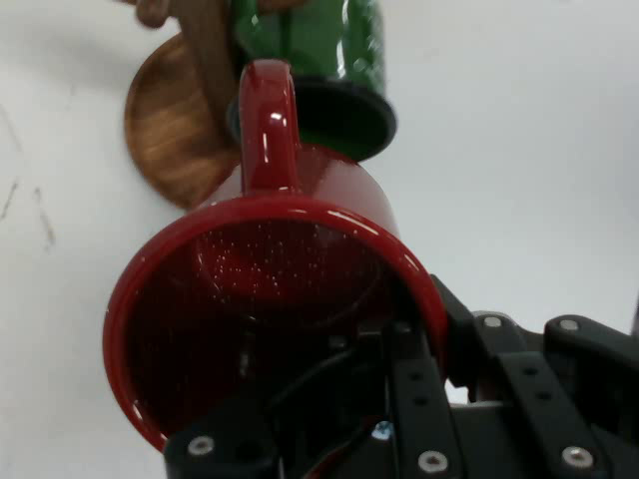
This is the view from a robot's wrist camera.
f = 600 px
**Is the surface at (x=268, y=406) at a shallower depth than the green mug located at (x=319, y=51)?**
Yes

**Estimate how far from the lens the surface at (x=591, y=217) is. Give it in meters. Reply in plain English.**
The surface at (x=591, y=217) has a depth from the camera of 0.413 meters.

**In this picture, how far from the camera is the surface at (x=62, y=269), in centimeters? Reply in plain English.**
Relative to the camera, the surface at (x=62, y=269) sits at a depth of 38.2 centimeters.

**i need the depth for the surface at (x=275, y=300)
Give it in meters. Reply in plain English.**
The distance from the camera to the surface at (x=275, y=300) is 0.227 meters.

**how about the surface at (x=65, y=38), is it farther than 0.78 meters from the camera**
No

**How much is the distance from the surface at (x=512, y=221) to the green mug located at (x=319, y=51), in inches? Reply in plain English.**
The real-world distance between the surface at (x=512, y=221) and the green mug located at (x=319, y=51) is approximately 7.9 inches.

